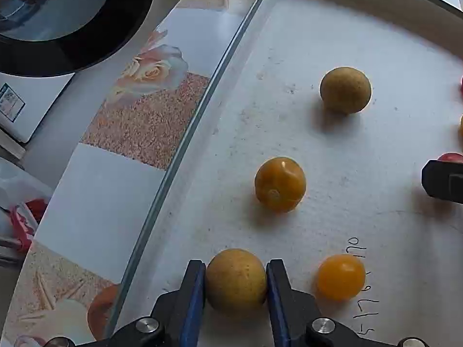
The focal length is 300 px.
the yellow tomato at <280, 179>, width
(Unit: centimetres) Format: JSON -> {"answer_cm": 2.2}
